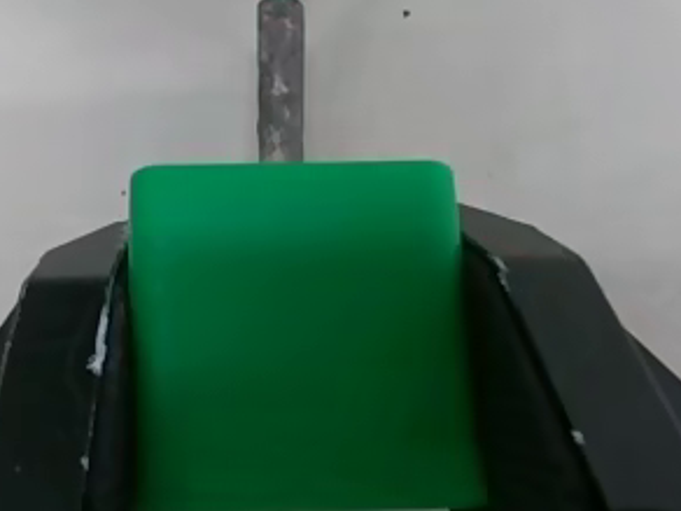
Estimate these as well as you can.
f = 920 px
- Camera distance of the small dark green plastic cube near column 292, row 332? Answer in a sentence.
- Along the camera's viewing axis, the small dark green plastic cube near column 292, row 332 is 3.0 in out.
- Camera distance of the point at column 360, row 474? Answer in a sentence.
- Along the camera's viewing axis, the point at column 360, row 474 is 3.0 in out.
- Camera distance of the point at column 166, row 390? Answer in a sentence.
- Along the camera's viewing axis, the point at column 166, row 390 is 2.9 in out.
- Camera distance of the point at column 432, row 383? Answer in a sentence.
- Along the camera's viewing axis, the point at column 432, row 383 is 3.0 in out.
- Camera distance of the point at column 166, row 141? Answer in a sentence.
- Along the camera's viewing axis, the point at column 166, row 141 is 4.1 in out.
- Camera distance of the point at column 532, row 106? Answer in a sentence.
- Along the camera's viewing axis, the point at column 532, row 106 is 4.4 in out.
